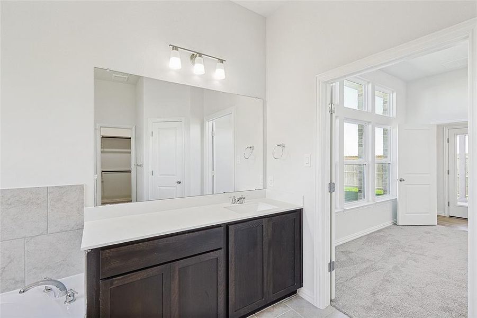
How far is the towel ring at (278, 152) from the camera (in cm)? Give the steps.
Edge pixels: (278, 144), (278, 159)
Physical span: about 16.9 cm
Span in the image = 159 - 144 = 15 px
Focal length: about 240 px
Distance = focal length * physical span / span in the image = 240 * 16.9 / 15 = 270.4 cm
